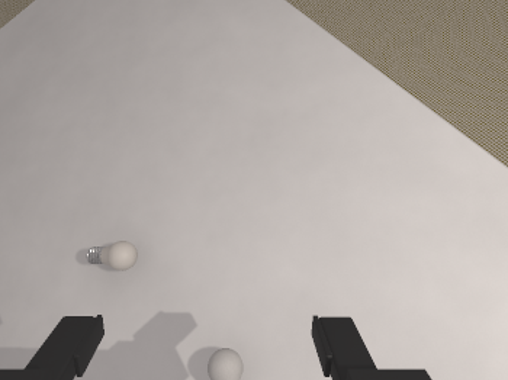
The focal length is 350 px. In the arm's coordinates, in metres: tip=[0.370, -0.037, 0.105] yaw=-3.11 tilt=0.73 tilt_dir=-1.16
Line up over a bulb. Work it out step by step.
Bulb: at (225, 370)
Where the gripper would land, going straight down: (268, 327)
Error right in the picture ~ -0.022 m
Error up in the picture ~ -0.024 m
Picture right, in the arm's axes = (cos(yaw), sin(yaw)) = (cos(-3.11), sin(-3.11)) = (-1.000, -0.032)
Picture up, in the arm's axes = (-sin(yaw), cos(yaw)) = (0.032, -1.000)
Move = error right * picture right + error up * picture up = -0.022 * (-1.000, -0.032) + (-0.024) * (0.032, -1.000) = (0.021, 0.025) m
Target = tip + move = (0.370, -0.037) + (0.021, 0.025) = (0.391, -0.012) m
Length of the move = sqrt(0.021**2 + 0.025**2) = 0.033 m
Lined up before moving (within 0.02 m)? 0.033 >= 0.02, so no
